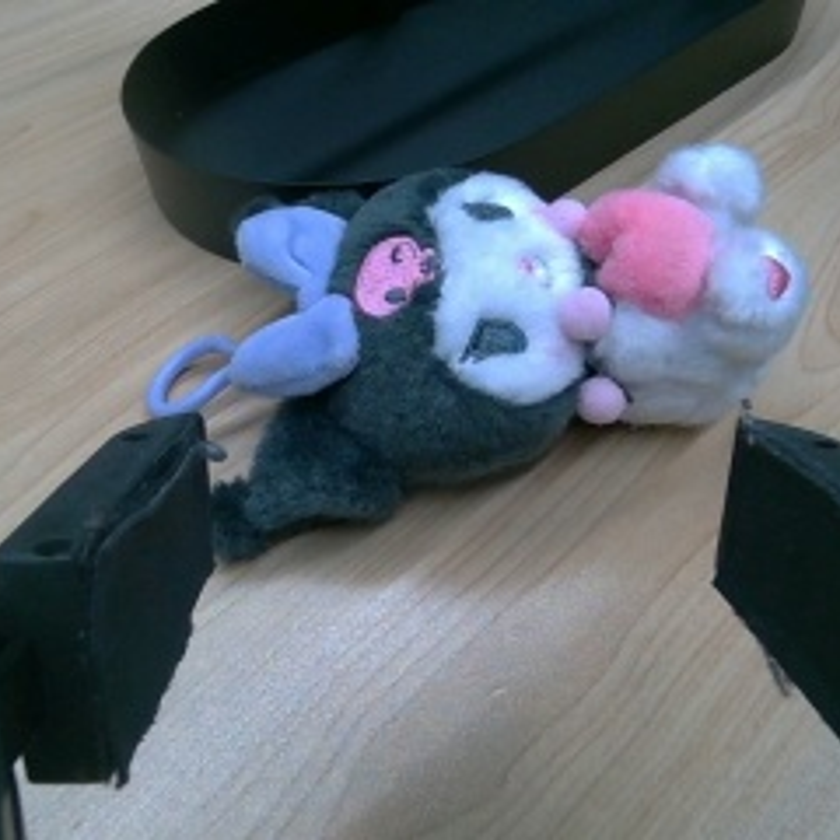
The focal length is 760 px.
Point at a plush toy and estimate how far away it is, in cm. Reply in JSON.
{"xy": [705, 281], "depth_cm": 14.5}
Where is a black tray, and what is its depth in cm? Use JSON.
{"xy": [295, 96], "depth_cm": 29.4}
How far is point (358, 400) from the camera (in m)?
0.152
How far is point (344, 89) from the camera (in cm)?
29.4
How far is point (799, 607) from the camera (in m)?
0.083
